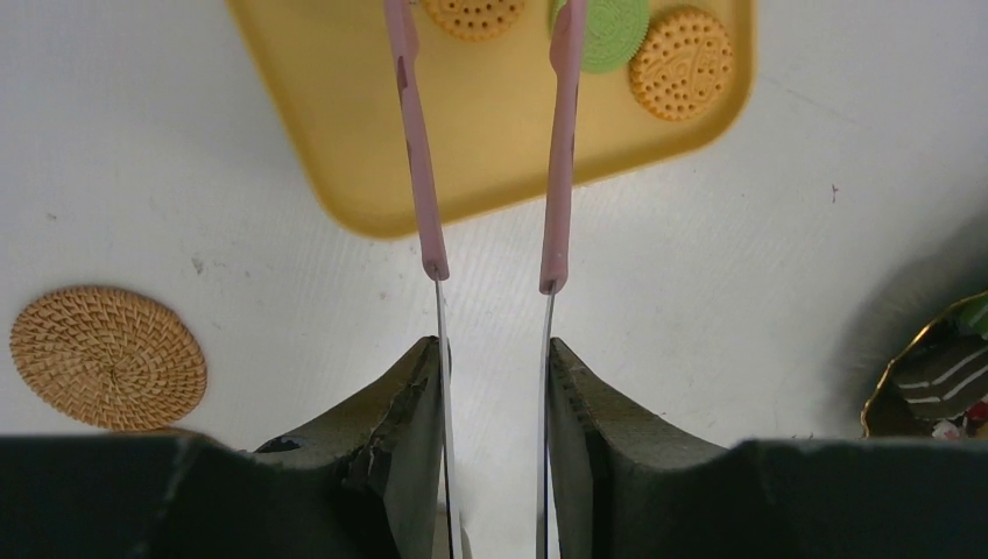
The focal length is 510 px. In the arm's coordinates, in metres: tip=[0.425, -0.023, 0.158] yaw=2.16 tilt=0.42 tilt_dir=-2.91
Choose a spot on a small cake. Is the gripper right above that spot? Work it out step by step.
Small cake: at (684, 58)
Spot straight below the gripper: (460, 204)
Offset right in the image ≈ 0.107 m
Offset up in the image ≈ 0.070 m
Image right, in the arm's axes = (cos(yaw), sin(yaw)) = (cos(2.16), sin(2.16)) = (-0.556, 0.831)
Image up, in the arm's axes = (-sin(yaw), cos(yaw)) = (-0.831, -0.556)
Move = offset right * image right + offset up * image up = 0.107 * (-0.556, 0.831) + 0.070 * (-0.831, -0.556) = (-0.118, 0.050) m
Goal = tip + move = (0.425, -0.023) + (-0.118, 0.050) = (0.307, 0.027) m
Length of the move = sqrt((-0.118)^2 + 0.050^2) = 0.128 m
Lined up (within 0.02 m)? 0.128 >= 0.02, so no
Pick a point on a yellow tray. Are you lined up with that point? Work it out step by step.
Yellow tray: at (317, 40)
Spot straight below the gripper: (460, 204)
Offset right in the image ≈ -0.061 m
Offset up in the image ≈ 0.079 m
Image right, in the arm's axes = (cos(yaw), sin(yaw)) = (cos(2.16), sin(2.16)) = (-0.556, 0.831)
Image up, in the arm's axes = (-sin(yaw), cos(yaw)) = (-0.831, -0.556)
Move = offset right * image right + offset up * image up = -0.061 * (-0.556, 0.831) + 0.079 * (-0.831, -0.556) = (-0.032, -0.095) m
Goal = tip + move = (0.425, -0.023) + (-0.032, -0.095) = (0.393, -0.118) m
Length of the move = sqrt((-0.032)^2 + (-0.095)^2) = 0.100 m
Lined up (within 0.02 m)? 0.100 >= 0.02, so no
